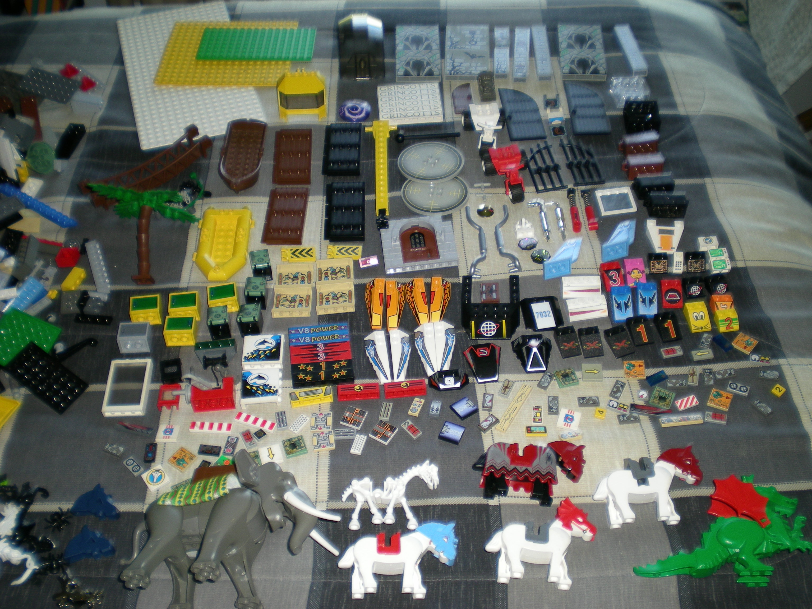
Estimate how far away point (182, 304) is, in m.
0.75
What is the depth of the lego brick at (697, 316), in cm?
74.6
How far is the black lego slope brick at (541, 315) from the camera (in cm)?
74.5
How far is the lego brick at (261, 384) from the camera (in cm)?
70.0
